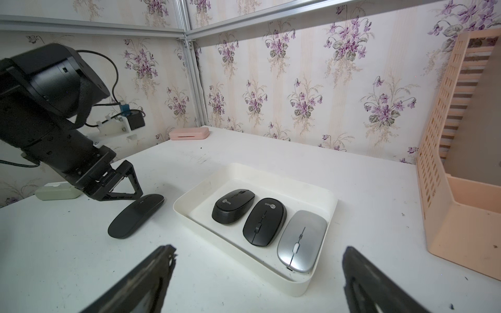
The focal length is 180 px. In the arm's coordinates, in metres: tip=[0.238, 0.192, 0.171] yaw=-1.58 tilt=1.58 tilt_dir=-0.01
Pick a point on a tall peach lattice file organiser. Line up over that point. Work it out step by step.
Tall peach lattice file organiser: at (456, 217)
Spot straight below the gripper: below the picture
Error right in the picture ≈ 0.247 m
Error up in the picture ≈ 0.104 m
Picture right, in the arm's axes = (cos(yaw), sin(yaw)) = (cos(-1.58), sin(-1.58)) = (-0.009, -1.000)
Picture up, in the arm's axes = (-sin(yaw), cos(yaw)) = (1.000, -0.009)
Move = error right × picture right + error up × picture up = 0.247 × (-0.009, -1.000) + 0.104 × (1.000, -0.009) = (0.102, -0.248) m
Target = tip + move = (0.238, 0.192) + (0.102, -0.248) = (0.340, -0.056) m
Distance to move = √(0.102² + (-0.248)²) = 0.268 m
Lined up before the move (within 0.02 m)? 0.268 ≥ 0.02, so no
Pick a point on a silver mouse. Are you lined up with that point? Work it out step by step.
Silver mouse: at (300, 244)
Spot straight below the gripper: below the picture
Error right in the picture ≈ 0.060 m
Error up in the picture ≈ 0.124 m
Picture right, in the arm's axes = (cos(yaw), sin(yaw)) = (cos(-1.58), sin(-1.58)) = (-0.009, -1.000)
Picture up, in the arm's axes = (-sin(yaw), cos(yaw)) = (1.000, -0.009)
Move = error right × picture right + error up × picture up = 0.060 × (-0.009, -1.000) + 0.124 × (1.000, -0.009) = (0.123, -0.061) m
Target = tip + move = (0.238, 0.192) + (0.123, -0.061) = (0.361, 0.131) m
Distance to move = √(0.123² + (-0.061)²) = 0.137 m
Lined up (within 0.02 m)? 0.137 ≥ 0.02, so no
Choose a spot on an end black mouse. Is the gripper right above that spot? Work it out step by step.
End black mouse: at (233, 204)
Spot straight below the gripper: below the picture
Error right in the picture ≈ -0.049 m
Error up in the picture ≈ 0.208 m
Picture right, in the arm's axes = (cos(yaw), sin(yaw)) = (cos(-1.58), sin(-1.58)) = (-0.009, -1.000)
Picture up, in the arm's axes = (-sin(yaw), cos(yaw)) = (1.000, -0.009)
Move = error right × picture right + error up × picture up = -0.049 × (-0.009, -1.000) + 0.208 × (1.000, -0.009) = (0.208, 0.047) m
Target = tip + move = (0.238, 0.192) + (0.208, 0.047) = (0.446, 0.239) m
Distance to move = √(0.208² + 0.047²) = 0.213 m
Lined up (within 0.02 m)? 0.213 ≥ 0.02, so no
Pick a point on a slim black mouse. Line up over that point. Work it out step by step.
Slim black mouse: at (141, 209)
Spot straight below the gripper: below the picture
Error right in the picture ≈ -0.244 m
Error up in the picture ≈ 0.218 m
Picture right, in the arm's axes = (cos(yaw), sin(yaw)) = (cos(-1.58), sin(-1.58)) = (-0.009, -1.000)
Picture up, in the arm's axes = (-sin(yaw), cos(yaw)) = (1.000, -0.009)
Move = error right × picture right + error up × picture up = -0.244 × (-0.009, -1.000) + 0.218 × (1.000, -0.009) = (0.220, 0.242) m
Target = tip + move = (0.238, 0.192) + (0.220, 0.242) = (0.458, 0.434) m
Distance to move = √(0.220² + 0.242²) = 0.327 m
Lined up before the move (within 0.02 m)? 0.327 ≥ 0.02, so no
